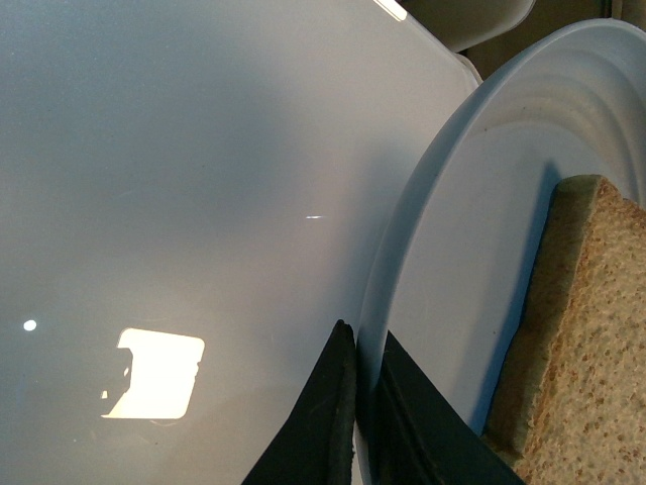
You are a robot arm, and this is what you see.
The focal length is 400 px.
Relative to the camera, the plate @ [454, 263] sits at a depth of 5 in.
Weighing pixel [564, 252] against pixel [298, 433] for camera distance, the nearer is pixel [298, 433].
In the comparison between pixel [481, 277] and pixel [83, 340], the closer to the camera is pixel [481, 277].
